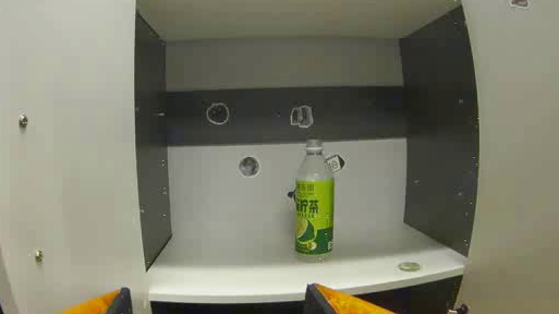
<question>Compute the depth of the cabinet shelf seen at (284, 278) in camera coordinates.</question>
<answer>481 millimetres.</answer>
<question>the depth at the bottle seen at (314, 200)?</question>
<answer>523 millimetres.</answer>
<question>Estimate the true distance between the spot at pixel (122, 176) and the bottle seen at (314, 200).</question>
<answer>285 millimetres.</answer>
